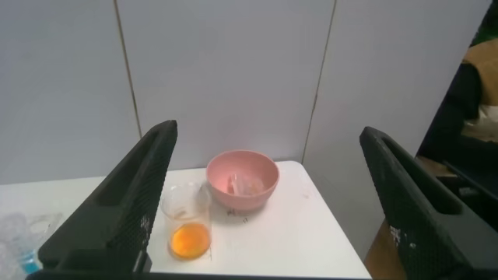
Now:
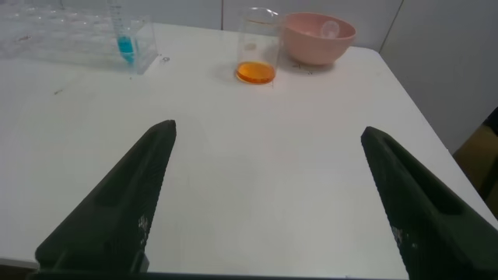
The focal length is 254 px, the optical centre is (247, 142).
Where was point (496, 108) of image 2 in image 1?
hidden
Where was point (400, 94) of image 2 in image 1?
[330, 222]
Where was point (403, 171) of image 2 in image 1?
on the gripper
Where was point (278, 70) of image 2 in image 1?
[212, 227]
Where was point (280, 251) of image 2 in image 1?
out of view
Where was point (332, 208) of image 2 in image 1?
out of view
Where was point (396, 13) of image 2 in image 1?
[307, 130]
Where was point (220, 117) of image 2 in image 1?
out of view
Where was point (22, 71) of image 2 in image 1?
out of view
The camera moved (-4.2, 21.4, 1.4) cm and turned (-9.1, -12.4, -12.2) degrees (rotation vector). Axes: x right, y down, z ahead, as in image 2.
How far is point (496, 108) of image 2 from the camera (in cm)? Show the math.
Match in image 1: hidden, so can't triangulate
Depth ≈ 72.9 cm
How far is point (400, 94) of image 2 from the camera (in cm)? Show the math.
Match in image 1: (330, 222)
Lens distortion: small
Without the rotation = (330, 222) rotated by (9.1, 12.4, 12.2) degrees = (375, 207)
Disparity in y = 207 - 94 = 113 px
Pixels from centre = 207 - 142 = 65 px
Depth = (focal length · move down - pixels from centre · move ahead) / disparity = (254 · 21.4 - 65 · 1.4) / 113 = (5435.6 - 91) / 113 = 5344.6 / 113 = 47.3 cm
